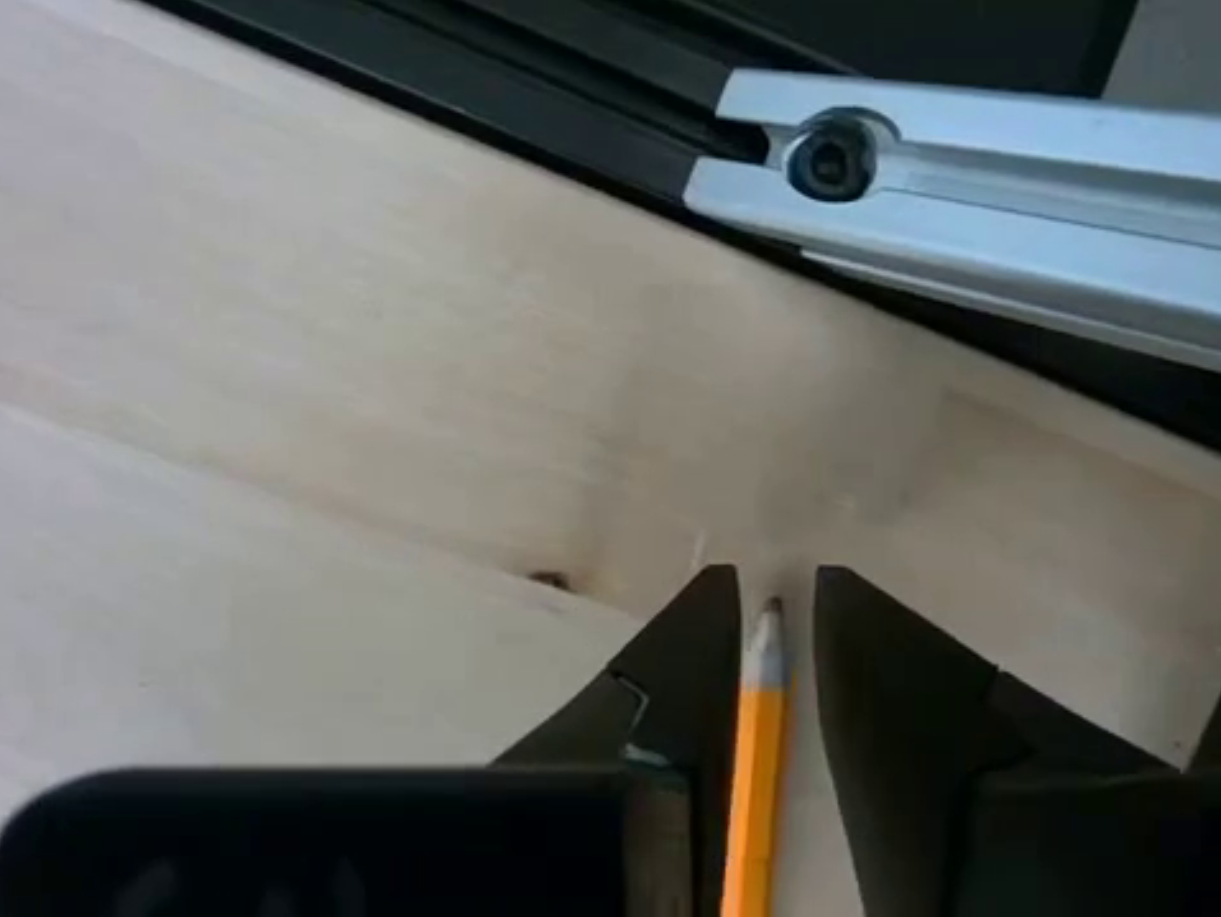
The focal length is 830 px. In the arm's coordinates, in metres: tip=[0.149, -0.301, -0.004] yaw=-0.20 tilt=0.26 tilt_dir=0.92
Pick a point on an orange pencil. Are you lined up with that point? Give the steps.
Orange pencil: at (754, 765)
Spot straight below the gripper: (776, 586)
Error right in the image ≈ -0.003 m
Error up in the image ≈ -0.026 m
Image right, in the arm's axes = (cos(yaw), sin(yaw)) = (cos(-0.20), sin(-0.20)) = (0.980, -0.199)
Image up, in the arm's axes = (-sin(yaw), cos(yaw)) = (0.199, 0.980)
Move = error right * image right + error up * image up = -0.003 * (0.980, -0.199) + (-0.026) * (0.199, 0.980) = (-0.008, -0.025) m
Target = tip + move = (0.149, -0.301) + (-0.008, -0.025) = (0.141, -0.326) m
Distance to move = sqrt((-0.008)^2 + (-0.025)^2) = 0.026 m
Lined up (within 0.02 m)? 0.026 >= 0.02, so no
